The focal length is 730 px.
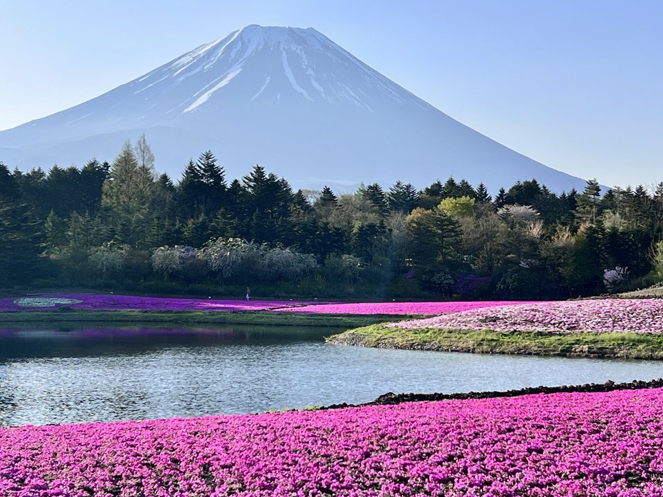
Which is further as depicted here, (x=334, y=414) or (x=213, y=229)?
(x=213, y=229)

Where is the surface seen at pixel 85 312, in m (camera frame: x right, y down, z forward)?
(-15.78, 4.10, 47.64)

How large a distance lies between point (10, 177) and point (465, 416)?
62.4m

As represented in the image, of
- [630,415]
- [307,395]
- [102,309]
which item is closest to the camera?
[630,415]

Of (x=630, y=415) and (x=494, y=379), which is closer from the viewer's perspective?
(x=630, y=415)

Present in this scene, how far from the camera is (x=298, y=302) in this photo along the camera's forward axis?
55201mm

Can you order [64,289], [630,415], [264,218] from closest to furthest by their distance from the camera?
1. [630,415]
2. [64,289]
3. [264,218]

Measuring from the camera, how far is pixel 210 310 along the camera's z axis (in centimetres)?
4814

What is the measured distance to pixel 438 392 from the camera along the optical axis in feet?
63.6

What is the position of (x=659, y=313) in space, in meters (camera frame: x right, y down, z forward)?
(14.83, 2.96, 32.95)

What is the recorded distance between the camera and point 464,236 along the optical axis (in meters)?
73.5

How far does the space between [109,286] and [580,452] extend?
56.7m

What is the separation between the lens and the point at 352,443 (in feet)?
39.8

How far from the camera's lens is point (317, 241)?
69.9 metres

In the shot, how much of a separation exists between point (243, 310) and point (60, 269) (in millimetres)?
24721

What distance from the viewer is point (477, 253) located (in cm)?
7308

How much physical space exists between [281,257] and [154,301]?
1390cm

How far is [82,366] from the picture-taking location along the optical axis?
1036 inches

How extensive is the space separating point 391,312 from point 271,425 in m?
31.2

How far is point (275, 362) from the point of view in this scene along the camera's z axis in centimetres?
2710

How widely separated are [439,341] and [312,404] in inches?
551

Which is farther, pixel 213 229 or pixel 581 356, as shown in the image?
pixel 213 229

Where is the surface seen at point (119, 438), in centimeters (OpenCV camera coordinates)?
(-373, 335, 1309)
